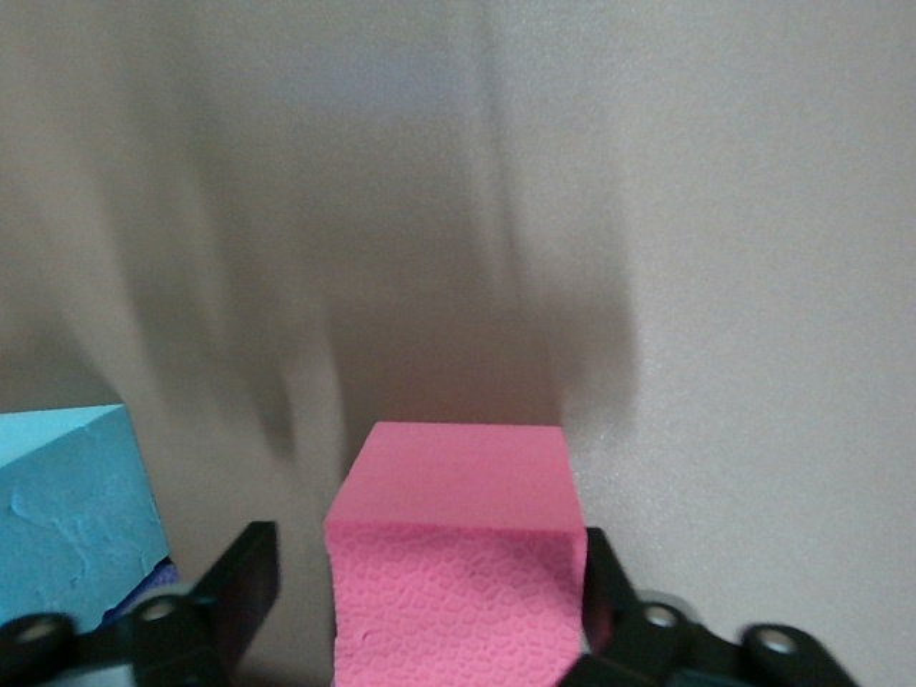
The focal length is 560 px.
Q: Find: distance between gripper tips and the light blue cube. Reply in plain English.
A: Distance from the fingertips to the light blue cube: 10.6 cm.
